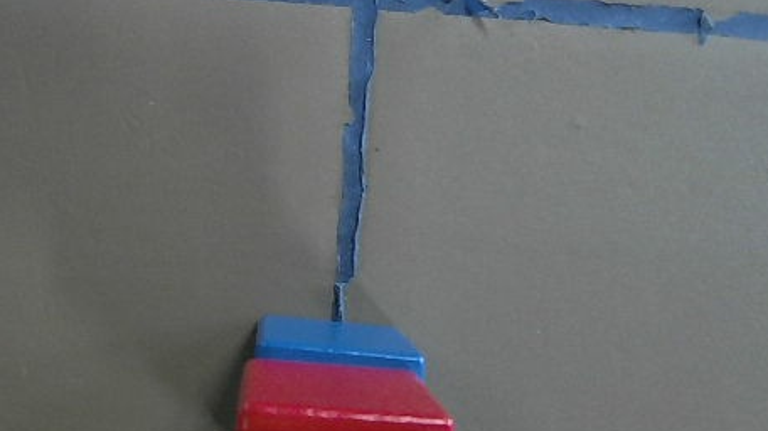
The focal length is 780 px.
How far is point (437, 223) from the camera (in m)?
0.282
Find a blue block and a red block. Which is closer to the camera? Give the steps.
Blue block: pixel (287, 337), depth: about 24.2 cm
Red block: pixel (290, 399), depth: about 19.3 cm
Depths: 19.3 < 24.2
Closer to the camera: red block
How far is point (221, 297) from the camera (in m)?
0.278
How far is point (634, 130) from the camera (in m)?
0.287
